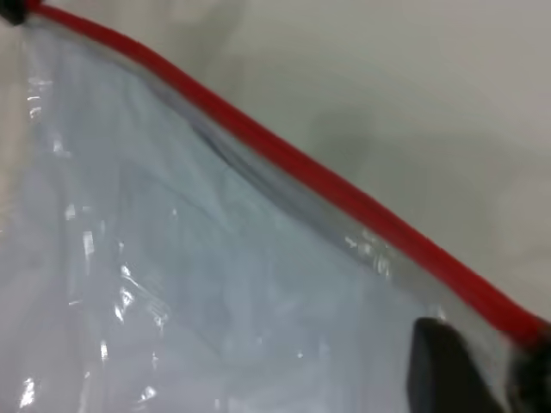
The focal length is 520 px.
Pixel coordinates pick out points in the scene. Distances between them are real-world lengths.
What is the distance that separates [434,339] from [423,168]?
0.166 meters

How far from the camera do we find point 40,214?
34.9 cm

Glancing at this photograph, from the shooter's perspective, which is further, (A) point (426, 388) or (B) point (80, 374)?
(B) point (80, 374)

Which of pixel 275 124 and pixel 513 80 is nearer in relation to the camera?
pixel 513 80

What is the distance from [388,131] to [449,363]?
19.5 centimetres

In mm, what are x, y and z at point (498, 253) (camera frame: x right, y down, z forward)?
(101, 19, 234)

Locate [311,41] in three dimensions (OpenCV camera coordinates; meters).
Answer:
(0.025, -0.105, 0.324)

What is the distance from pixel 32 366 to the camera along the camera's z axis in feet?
1.029

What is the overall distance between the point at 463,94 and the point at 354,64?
67mm

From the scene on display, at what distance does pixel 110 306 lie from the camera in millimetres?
305

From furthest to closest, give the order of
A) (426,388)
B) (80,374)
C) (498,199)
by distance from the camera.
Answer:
(80,374)
(498,199)
(426,388)

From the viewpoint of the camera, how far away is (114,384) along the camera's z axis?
11.20 inches

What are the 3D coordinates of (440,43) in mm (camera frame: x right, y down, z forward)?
(92, -91, 288)

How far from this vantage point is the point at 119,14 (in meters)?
0.415

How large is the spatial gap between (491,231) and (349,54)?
0.440ft

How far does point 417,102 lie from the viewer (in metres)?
0.279

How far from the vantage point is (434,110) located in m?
0.274

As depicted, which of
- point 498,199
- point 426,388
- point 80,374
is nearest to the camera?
point 426,388

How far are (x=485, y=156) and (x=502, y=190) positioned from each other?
20 mm

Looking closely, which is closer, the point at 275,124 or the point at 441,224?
the point at 441,224

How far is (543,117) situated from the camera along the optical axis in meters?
0.249

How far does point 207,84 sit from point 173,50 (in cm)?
4.9

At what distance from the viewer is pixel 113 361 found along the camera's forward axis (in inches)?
11.43
